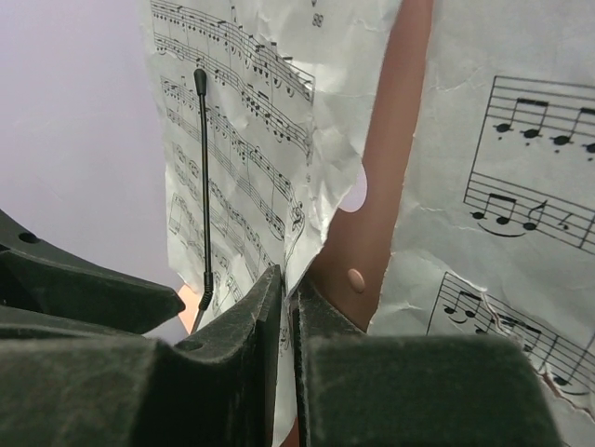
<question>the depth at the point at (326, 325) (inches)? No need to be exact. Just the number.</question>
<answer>3</answer>
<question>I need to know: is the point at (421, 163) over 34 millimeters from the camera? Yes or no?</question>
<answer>Yes</answer>
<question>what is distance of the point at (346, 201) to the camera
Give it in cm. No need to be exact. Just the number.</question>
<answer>11</answer>
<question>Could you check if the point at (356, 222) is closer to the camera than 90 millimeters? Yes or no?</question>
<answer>No</answer>
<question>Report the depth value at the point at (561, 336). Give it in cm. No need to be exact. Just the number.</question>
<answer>7</answer>
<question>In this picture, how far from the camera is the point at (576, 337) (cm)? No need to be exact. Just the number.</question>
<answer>7</answer>
